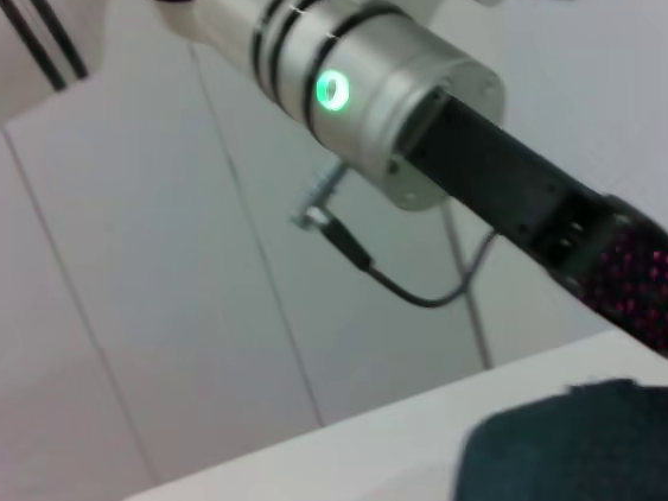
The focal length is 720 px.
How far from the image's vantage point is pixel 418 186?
248 millimetres

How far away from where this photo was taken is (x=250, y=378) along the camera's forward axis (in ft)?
4.75

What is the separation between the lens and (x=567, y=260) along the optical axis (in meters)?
0.19

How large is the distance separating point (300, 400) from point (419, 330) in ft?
0.93

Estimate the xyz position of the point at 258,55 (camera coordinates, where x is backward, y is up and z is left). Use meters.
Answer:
(-0.283, 0.076, 0.030)

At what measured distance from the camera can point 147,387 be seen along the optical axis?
1444 millimetres

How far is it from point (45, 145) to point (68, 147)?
0.04 m

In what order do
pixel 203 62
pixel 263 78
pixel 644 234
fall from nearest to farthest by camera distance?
pixel 644 234
pixel 263 78
pixel 203 62

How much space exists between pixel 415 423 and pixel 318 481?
0.10 meters

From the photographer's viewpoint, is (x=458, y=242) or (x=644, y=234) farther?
(x=458, y=242)

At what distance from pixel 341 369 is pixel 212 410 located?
27.2cm

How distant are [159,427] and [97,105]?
25.42 inches

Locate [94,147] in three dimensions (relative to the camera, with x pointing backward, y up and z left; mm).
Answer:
(-1288, 180, 420)

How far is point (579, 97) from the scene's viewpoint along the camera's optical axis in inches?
26.66

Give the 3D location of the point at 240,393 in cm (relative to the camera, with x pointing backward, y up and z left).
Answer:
(-145.8, -28.9, 18.9)

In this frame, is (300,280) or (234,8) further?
(300,280)

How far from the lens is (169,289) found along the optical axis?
1.38 m

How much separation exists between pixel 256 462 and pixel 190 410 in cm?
86.1

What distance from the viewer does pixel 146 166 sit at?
130.7 centimetres

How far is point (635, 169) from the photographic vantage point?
0.64 metres

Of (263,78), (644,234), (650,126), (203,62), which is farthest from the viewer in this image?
(203,62)

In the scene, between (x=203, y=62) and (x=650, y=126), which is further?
(x=203, y=62)

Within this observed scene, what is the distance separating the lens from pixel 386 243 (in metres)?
1.38
